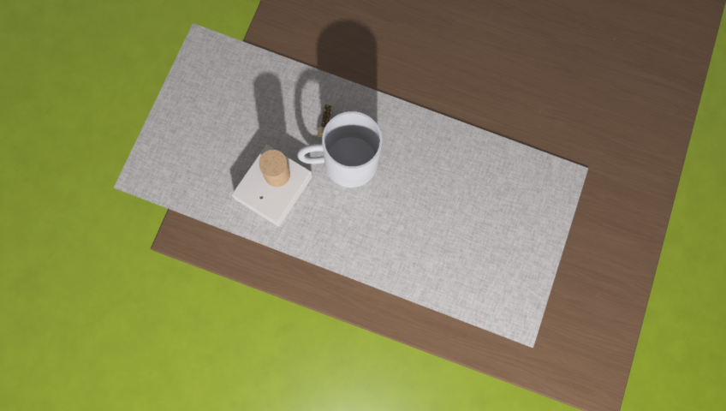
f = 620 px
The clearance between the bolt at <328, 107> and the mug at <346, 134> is 0.8 cm.
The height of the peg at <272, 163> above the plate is 5.8 cm.
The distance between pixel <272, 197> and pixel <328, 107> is 16.5 cm.
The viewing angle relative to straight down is 12°.
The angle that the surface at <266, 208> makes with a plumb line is 90°.
